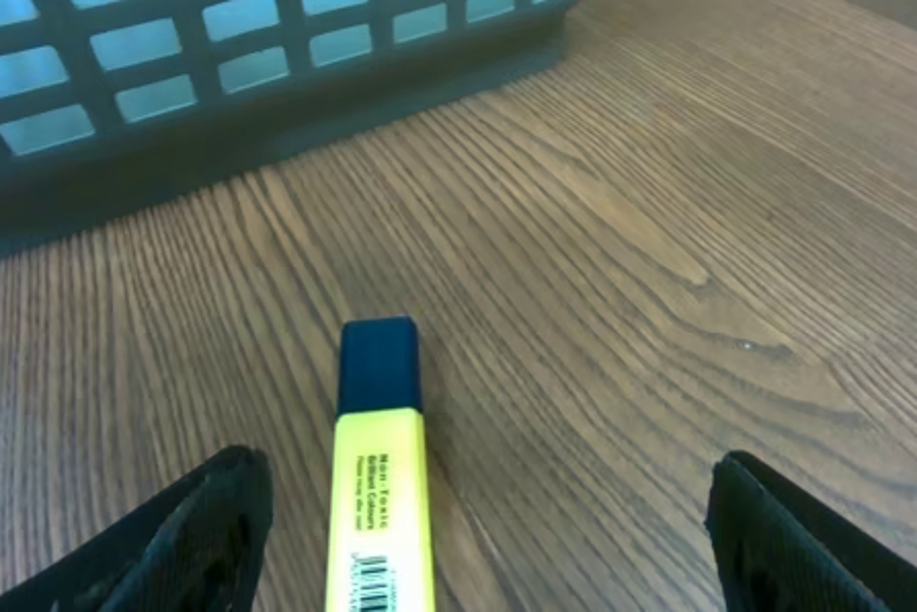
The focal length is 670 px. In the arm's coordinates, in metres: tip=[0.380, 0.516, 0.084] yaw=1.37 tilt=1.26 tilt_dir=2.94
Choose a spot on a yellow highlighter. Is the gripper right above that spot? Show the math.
Yellow highlighter: at (380, 539)
Going straight down, the gripper lands: below the image
Gap right in the image: about -0.026 m
Gap up in the image: about 0.022 m
Image right, in the arm's axes = (cos(yaw), sin(yaw)) = (cos(1.37), sin(1.37)) = (0.199, 0.980)
Image up, in the arm's axes = (-sin(yaw), cos(yaw)) = (-0.980, 0.199)
Move = gap right * image right + gap up * image up = -0.026 * (0.199, 0.980) + 0.022 * (-0.980, 0.199) = (-0.027, -0.021) m
Target = tip + move = (0.380, 0.516) + (-0.027, -0.021) = (0.353, 0.495) m
Distance to move = sqrt((-0.027)^2 + (-0.021)^2) = 0.034 m
Lined up (within 0.02 m)? 0.034 >= 0.02, so no
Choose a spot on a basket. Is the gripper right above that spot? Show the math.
Basket: at (134, 29)
Going straight down, the gripper lands: below the image
Gap right in the image: about -0.119 m
Gap up in the image: about 0.158 m
Image right, in the arm's axes = (cos(yaw), sin(yaw)) = (cos(1.37), sin(1.37)) = (0.199, 0.980)
Image up, in the arm's axes = (-sin(yaw), cos(yaw)) = (-0.980, 0.199)
Move = gap right * image right + gap up * image up = -0.119 * (0.199, 0.980) + 0.158 * (-0.980, 0.199) = (-0.179, -0.085) m
Target = tip + move = (0.380, 0.516) + (-0.179, -0.085) = (0.201, 0.431) m
Distance to move = sqrt((-0.179)^2 + (-0.085)^2) = 0.198 m
Lined up (within 0.02 m)? 0.198 >= 0.02, so no
